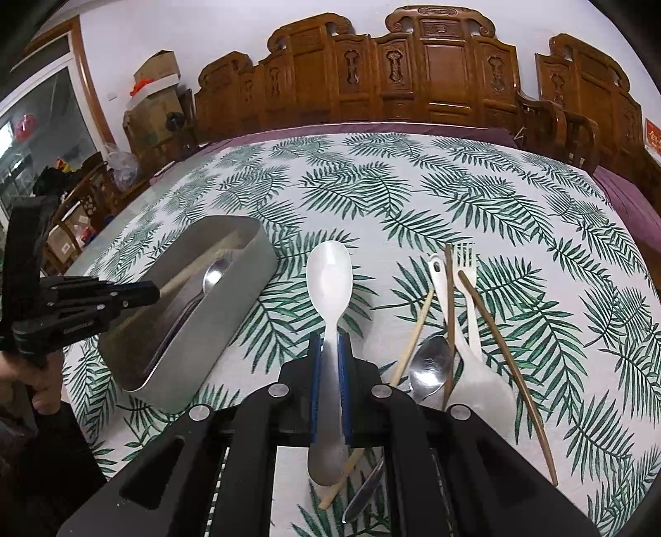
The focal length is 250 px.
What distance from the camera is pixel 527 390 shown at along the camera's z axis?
13.0 cm

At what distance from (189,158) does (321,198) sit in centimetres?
154.4

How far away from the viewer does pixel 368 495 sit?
116 millimetres

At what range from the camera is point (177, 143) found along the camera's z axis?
4.841 ft

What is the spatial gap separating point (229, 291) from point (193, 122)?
207.7cm

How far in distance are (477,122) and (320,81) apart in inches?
32.29

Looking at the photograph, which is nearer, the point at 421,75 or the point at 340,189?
the point at 340,189

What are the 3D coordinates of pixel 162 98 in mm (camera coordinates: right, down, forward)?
(-1283, -1387, 1264)

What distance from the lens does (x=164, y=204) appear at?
54.0 centimetres

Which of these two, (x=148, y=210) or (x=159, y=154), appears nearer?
(x=148, y=210)

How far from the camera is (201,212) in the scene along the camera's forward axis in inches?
16.94

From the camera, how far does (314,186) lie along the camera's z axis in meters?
0.395

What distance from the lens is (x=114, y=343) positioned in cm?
19.5

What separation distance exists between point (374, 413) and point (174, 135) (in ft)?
6.968

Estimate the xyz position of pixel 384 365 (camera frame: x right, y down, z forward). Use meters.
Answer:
(0.041, 0.065, 0.179)

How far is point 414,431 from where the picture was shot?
0.198 feet

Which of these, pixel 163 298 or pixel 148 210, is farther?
pixel 148 210

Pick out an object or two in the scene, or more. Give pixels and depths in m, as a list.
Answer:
- tablecloth (413, 186): 0.344 m
- dark chopstick (514, 369): 0.145 m
- steel spoon (429, 366): 0.161 m
- white fork (464, 264): 0.226 m
